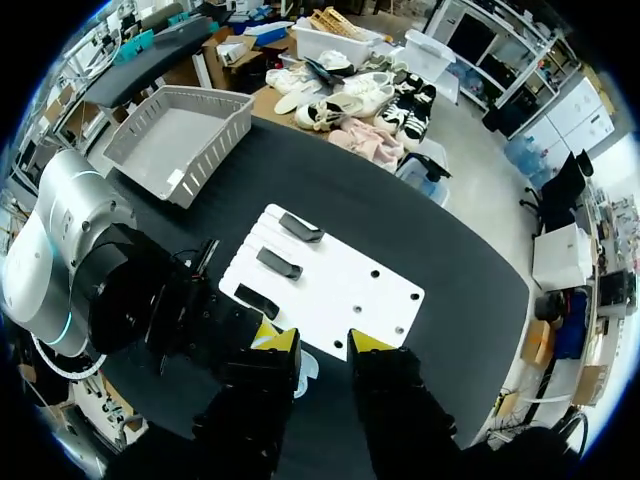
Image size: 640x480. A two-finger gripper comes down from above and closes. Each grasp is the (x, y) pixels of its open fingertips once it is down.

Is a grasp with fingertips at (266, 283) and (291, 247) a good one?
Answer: Yes

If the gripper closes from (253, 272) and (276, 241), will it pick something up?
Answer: Yes

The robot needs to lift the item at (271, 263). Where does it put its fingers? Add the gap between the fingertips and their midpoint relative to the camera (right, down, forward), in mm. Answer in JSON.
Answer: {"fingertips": [[272, 278], [287, 253]], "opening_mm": 42, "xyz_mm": [-64, 22, 301]}

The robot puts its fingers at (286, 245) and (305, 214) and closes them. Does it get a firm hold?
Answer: Yes

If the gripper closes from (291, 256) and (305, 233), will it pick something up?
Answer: No

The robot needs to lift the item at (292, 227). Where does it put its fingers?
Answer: [[293, 243], [307, 221]]

